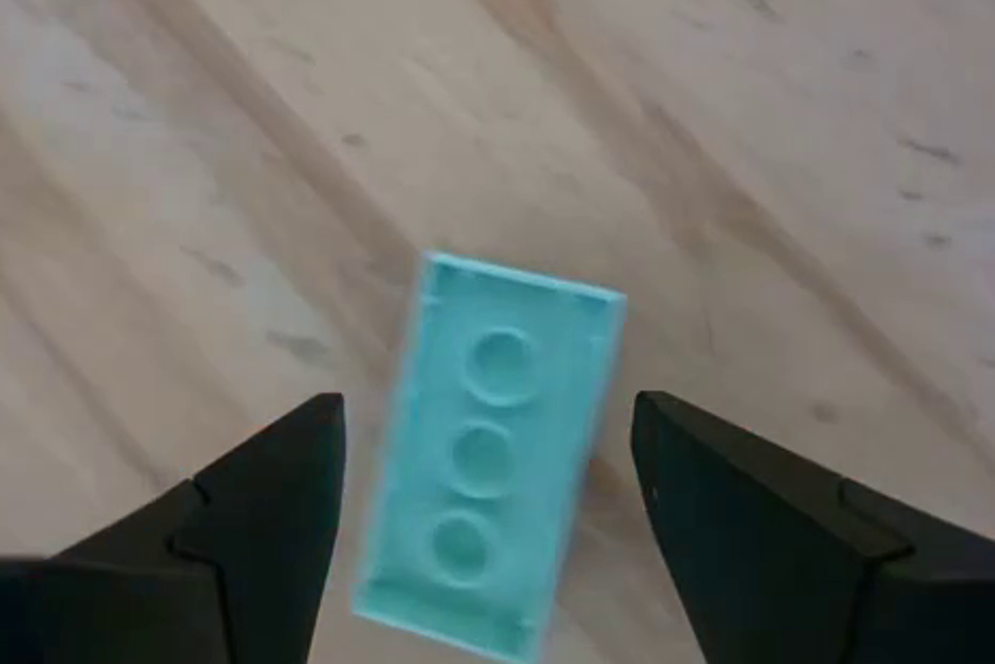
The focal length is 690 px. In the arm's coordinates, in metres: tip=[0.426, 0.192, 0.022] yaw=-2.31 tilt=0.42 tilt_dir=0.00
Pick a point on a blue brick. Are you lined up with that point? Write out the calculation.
Blue brick: pixel (487, 460)
Going straight down, the gripper lands at: (500, 404)
Error right in the image: about -0.003 m
Error up in the image: about -0.010 m
Image right, in the arm's axes = (cos(yaw), sin(yaw)) = (cos(-2.31), sin(-2.31)) = (-0.674, -0.739)
Image up, in the arm's axes = (-sin(yaw), cos(yaw)) = (0.739, -0.674)
Move = error right * image right + error up * image up = -0.003 * (-0.674, -0.739) + (-0.010) * (0.739, -0.674) = (-0.005, 0.009) m
Goal = tip + move = (0.426, 0.192) + (-0.005, 0.009) = (0.421, 0.201) m
Distance to move = sqrt((-0.005)^2 + 0.009^2) = 0.010 m
Lined up (within 0.02 m)? 0.010 < 0.02, so yes
